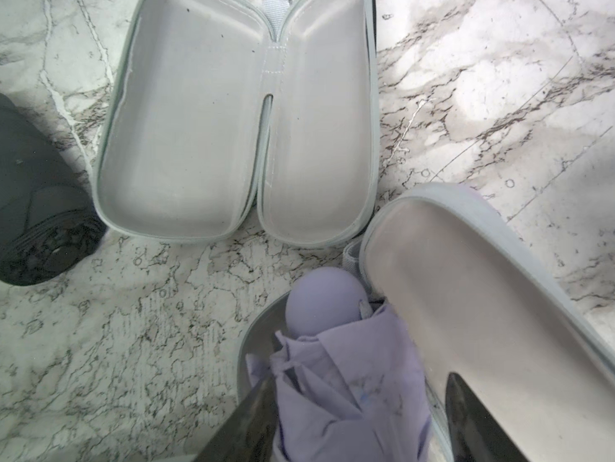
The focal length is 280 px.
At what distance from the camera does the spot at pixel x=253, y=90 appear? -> 217mm.
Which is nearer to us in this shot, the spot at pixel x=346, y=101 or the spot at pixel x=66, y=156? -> The spot at pixel x=346, y=101, it seems.
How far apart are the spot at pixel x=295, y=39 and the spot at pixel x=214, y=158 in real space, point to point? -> They're about 105mm apart.
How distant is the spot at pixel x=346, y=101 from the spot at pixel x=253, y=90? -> Around 73mm.
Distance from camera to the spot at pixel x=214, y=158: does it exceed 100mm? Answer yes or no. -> Yes.
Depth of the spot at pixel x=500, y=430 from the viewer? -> Looks like 57mm.
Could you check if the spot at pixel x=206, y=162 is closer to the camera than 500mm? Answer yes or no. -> Yes.
